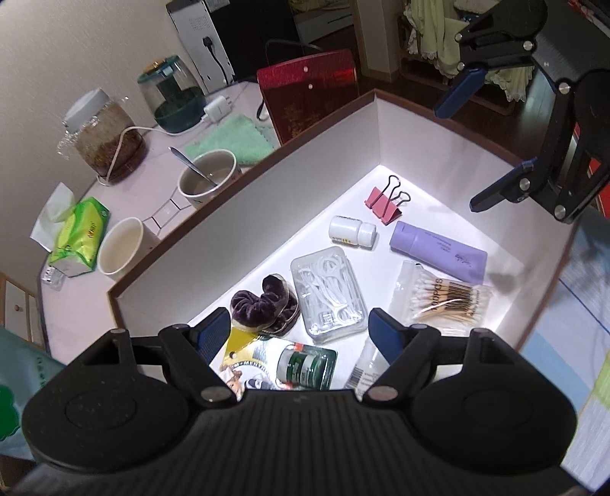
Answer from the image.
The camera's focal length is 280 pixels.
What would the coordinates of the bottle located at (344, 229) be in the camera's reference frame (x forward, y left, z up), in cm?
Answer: 29.7, -4.7, 1.4
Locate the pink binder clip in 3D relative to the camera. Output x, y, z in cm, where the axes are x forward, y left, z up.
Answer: 31.4, -9.7, 3.9
